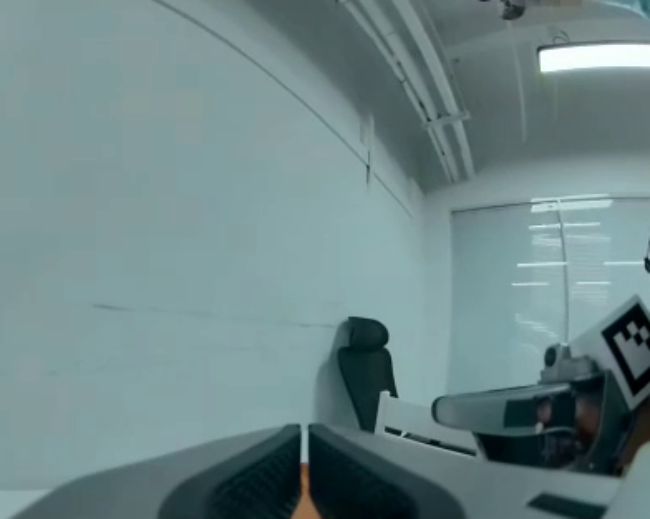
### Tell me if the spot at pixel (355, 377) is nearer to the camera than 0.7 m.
No.

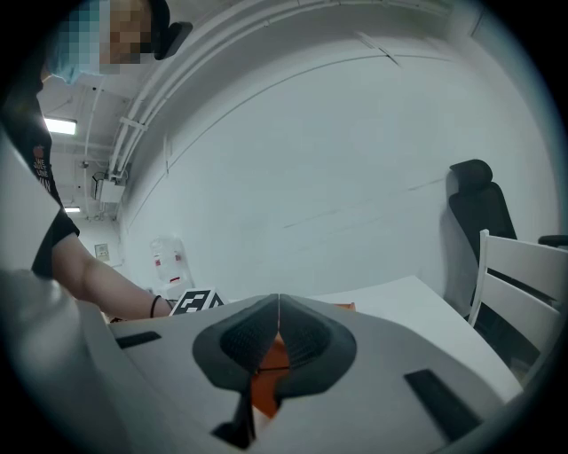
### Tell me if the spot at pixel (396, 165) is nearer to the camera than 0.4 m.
No.

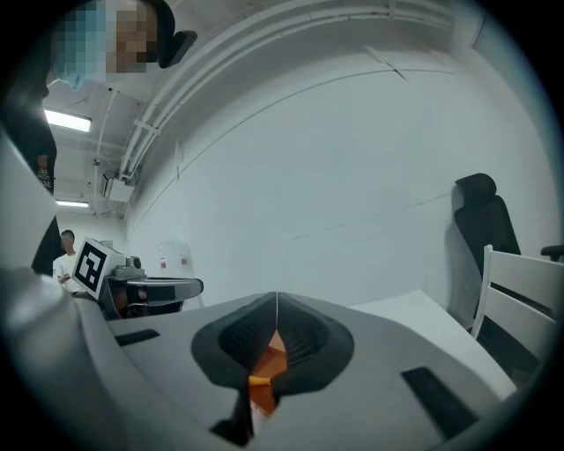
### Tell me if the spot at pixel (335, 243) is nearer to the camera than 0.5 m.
No.

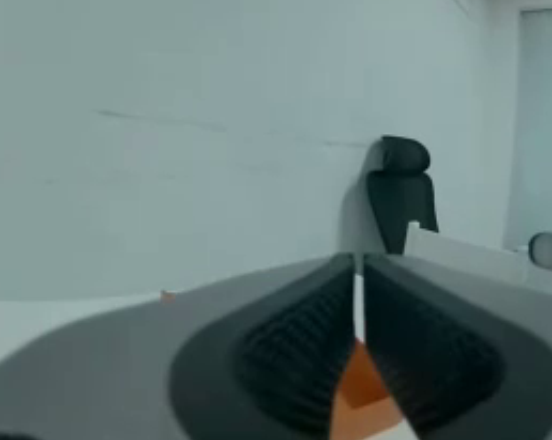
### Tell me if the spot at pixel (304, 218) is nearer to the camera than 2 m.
Yes.

